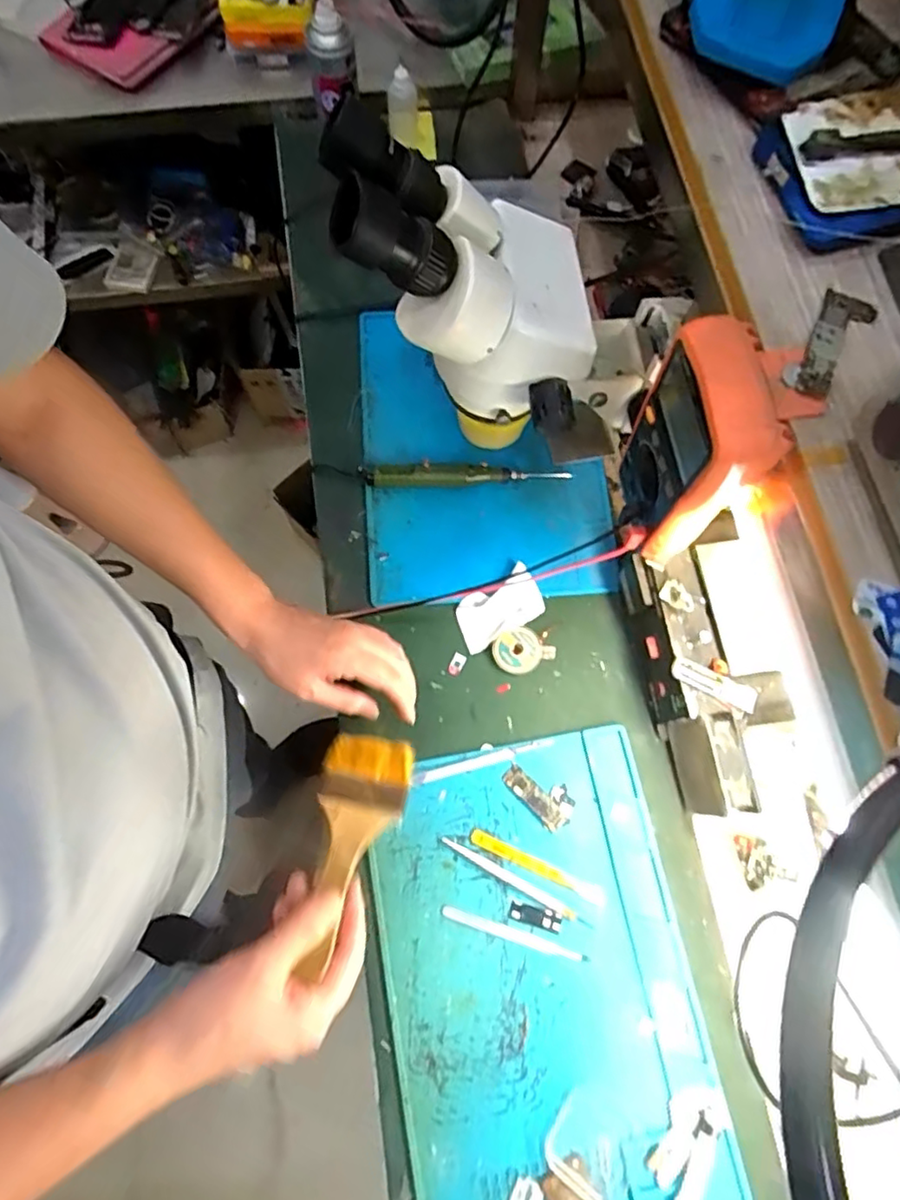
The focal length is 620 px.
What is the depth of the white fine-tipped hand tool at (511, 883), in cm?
53.3
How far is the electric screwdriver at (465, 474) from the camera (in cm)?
64.4
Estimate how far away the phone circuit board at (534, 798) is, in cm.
55.9
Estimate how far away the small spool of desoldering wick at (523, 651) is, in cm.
59.7
